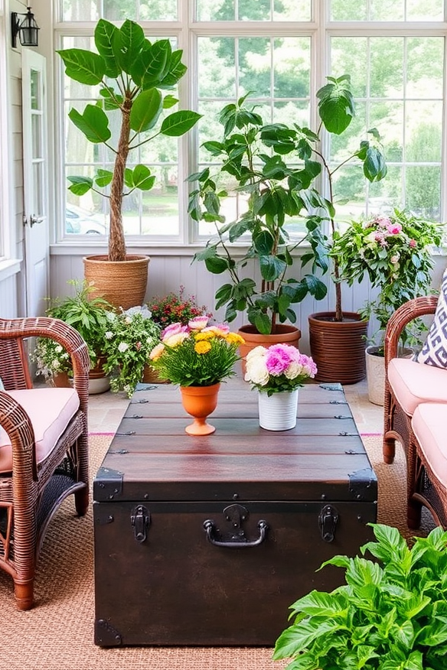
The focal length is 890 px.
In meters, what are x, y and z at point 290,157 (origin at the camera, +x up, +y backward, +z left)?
(1.22, -6.03, -0.46)

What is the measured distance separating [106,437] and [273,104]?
2774 mm

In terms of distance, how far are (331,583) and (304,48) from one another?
171 inches

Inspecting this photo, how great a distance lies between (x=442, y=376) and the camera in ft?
11.8

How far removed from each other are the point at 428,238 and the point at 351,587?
3.61 metres

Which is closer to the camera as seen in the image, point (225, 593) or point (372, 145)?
point (225, 593)

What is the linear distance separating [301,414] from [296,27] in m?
3.64

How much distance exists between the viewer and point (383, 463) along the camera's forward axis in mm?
4178

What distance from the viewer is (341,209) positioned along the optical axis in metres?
6.19

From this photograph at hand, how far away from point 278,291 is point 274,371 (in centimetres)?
286

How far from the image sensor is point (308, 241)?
580cm

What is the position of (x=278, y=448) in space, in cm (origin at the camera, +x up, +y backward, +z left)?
(-36, -285, -18)

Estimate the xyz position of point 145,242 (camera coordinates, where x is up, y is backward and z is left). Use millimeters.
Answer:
(649, -6228, 549)

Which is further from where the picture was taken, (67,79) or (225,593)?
(67,79)

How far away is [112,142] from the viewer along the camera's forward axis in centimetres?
616

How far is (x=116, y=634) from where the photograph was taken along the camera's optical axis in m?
2.64

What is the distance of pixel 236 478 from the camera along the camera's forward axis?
259cm

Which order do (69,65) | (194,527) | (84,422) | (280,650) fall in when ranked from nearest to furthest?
(280,650) < (194,527) < (84,422) < (69,65)

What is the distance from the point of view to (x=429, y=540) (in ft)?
5.74

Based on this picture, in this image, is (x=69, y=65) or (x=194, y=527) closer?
(x=194, y=527)

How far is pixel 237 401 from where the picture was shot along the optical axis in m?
3.37

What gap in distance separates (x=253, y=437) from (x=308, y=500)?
42 centimetres

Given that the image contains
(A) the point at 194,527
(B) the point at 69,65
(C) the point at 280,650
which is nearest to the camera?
(C) the point at 280,650
